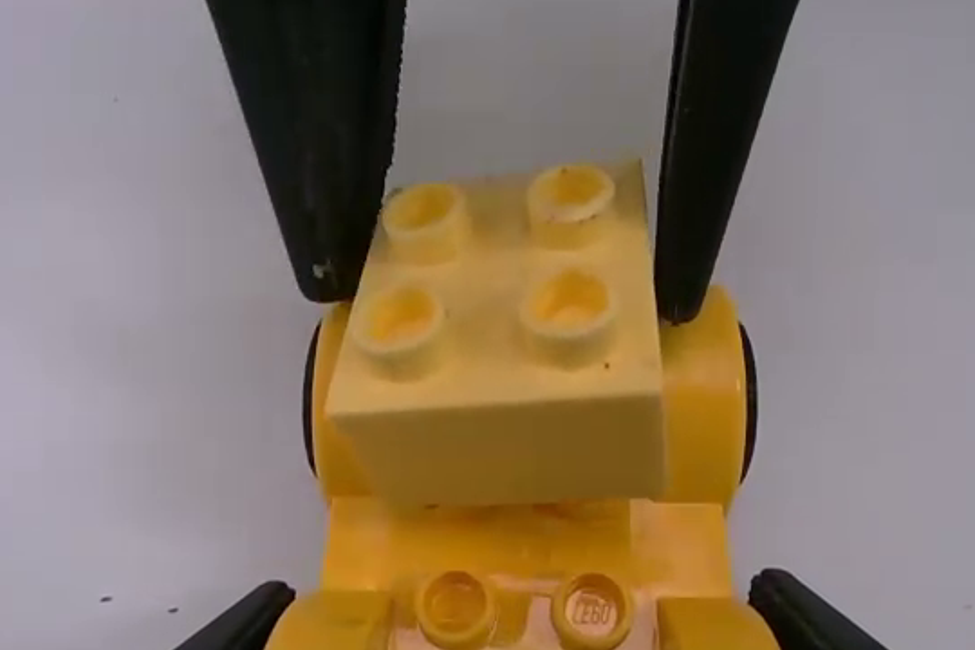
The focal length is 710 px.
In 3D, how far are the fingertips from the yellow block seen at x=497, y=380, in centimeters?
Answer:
4.2cm
